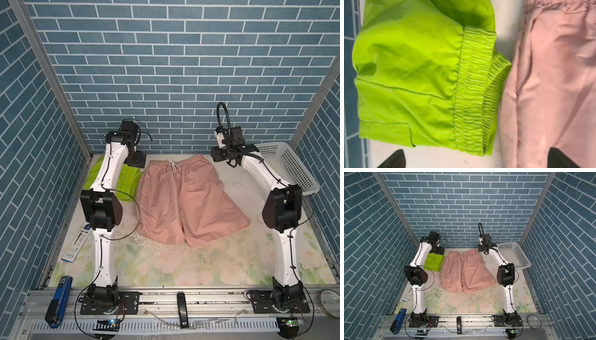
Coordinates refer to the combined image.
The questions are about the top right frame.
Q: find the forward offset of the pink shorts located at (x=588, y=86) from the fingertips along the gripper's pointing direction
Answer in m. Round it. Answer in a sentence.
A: For the fingertips to be even with the pink shorts located at (x=588, y=86), the arm must advance 0.12 m.
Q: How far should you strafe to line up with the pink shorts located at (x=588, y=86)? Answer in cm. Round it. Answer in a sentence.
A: The off-center distance of the pink shorts located at (x=588, y=86) from the gripper centerline is 17 cm right.
